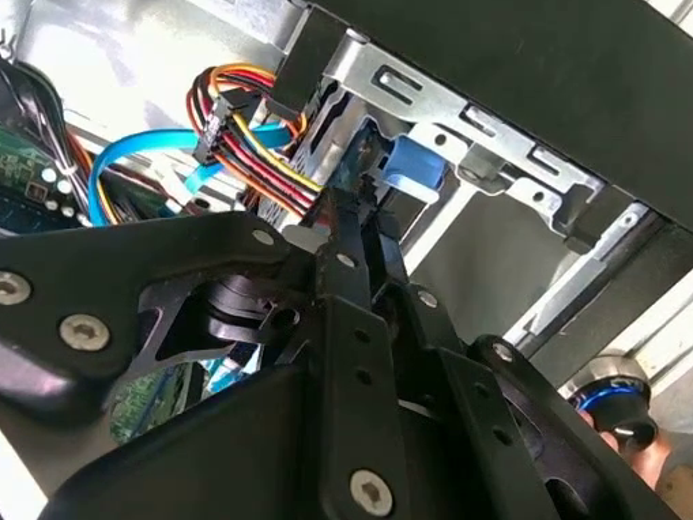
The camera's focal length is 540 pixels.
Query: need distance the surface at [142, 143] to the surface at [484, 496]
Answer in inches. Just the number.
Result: 6.0
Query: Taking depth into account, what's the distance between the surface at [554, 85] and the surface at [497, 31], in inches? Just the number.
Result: 0.8
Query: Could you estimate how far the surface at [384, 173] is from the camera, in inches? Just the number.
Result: 6.0
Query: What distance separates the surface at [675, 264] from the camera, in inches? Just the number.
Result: 6.3
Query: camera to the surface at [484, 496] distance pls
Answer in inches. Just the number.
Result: 2.9
